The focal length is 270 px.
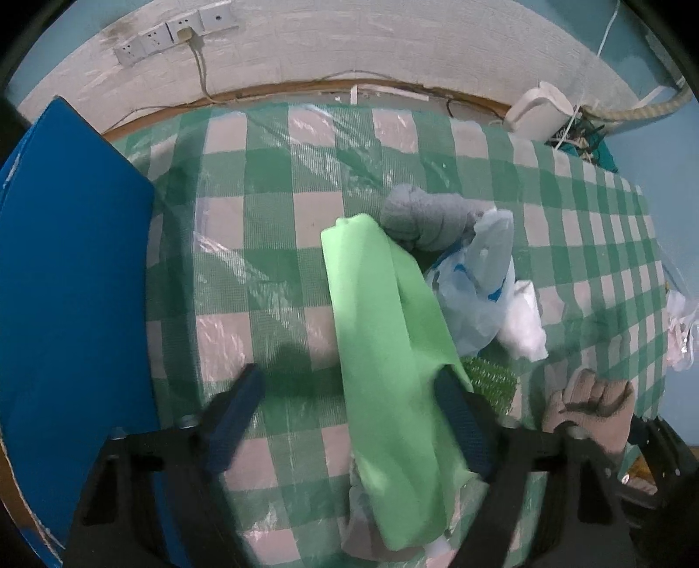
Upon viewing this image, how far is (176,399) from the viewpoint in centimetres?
12.5

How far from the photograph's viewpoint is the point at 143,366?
0.123 m

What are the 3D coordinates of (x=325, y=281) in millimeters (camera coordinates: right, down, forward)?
(-12, -8, 150)

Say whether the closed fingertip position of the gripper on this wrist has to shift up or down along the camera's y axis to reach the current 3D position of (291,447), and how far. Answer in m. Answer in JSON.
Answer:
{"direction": "down", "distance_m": 0.051}

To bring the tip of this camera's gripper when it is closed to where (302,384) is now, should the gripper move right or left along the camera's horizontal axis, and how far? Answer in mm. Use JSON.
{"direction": "left", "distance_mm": 25}

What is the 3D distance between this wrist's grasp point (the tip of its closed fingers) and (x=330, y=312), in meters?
0.032

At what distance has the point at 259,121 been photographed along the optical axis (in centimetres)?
14.6

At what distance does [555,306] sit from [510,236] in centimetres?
13.0

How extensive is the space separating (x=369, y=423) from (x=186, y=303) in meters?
0.114

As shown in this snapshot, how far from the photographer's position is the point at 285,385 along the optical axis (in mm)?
137

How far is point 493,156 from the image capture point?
167 millimetres

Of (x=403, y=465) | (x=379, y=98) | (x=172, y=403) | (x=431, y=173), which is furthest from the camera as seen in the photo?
(x=379, y=98)

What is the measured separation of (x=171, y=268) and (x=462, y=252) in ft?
0.547

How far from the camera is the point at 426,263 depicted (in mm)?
156

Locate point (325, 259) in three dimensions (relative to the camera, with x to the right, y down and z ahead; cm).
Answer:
(-1.2, -2.0, 14.7)

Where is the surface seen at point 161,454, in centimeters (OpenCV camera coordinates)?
(-5.3, 4.6, 5.3)

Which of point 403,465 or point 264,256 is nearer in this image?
point 403,465

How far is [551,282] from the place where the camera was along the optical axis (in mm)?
178

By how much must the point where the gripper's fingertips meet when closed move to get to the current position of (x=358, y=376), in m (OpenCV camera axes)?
(0.005, 0.003, -0.012)

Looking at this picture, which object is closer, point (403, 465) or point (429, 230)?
point (403, 465)

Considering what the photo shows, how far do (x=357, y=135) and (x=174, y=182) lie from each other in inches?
4.98

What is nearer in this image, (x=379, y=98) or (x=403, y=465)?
(x=403, y=465)

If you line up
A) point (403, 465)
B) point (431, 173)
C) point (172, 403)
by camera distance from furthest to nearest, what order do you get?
point (431, 173)
point (172, 403)
point (403, 465)

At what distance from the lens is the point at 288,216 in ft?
0.490

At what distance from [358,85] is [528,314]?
0.747m

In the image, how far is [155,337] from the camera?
0.428 feet

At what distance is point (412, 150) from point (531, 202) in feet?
0.373
